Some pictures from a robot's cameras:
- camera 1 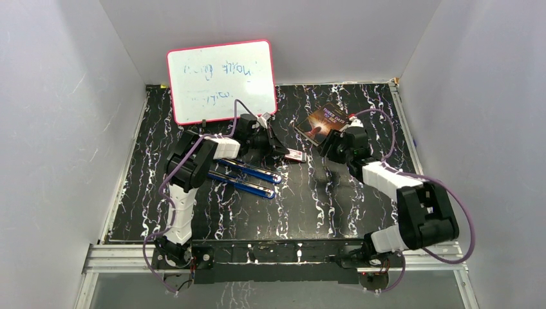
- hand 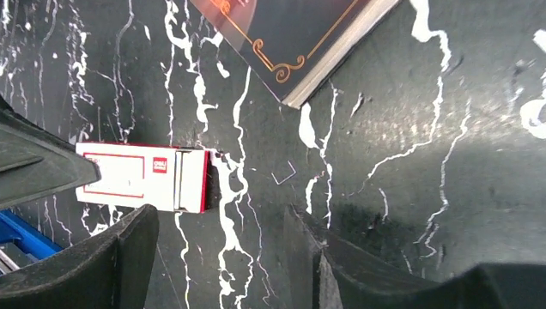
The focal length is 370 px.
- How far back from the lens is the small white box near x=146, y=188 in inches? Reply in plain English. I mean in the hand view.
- The depth is 8.7 inches.
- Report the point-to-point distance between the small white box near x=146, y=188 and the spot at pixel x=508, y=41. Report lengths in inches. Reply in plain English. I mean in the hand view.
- It's about 7.7 inches.
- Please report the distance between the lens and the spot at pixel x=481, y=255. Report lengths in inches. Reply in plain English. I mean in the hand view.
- It's 6.7 inches away.
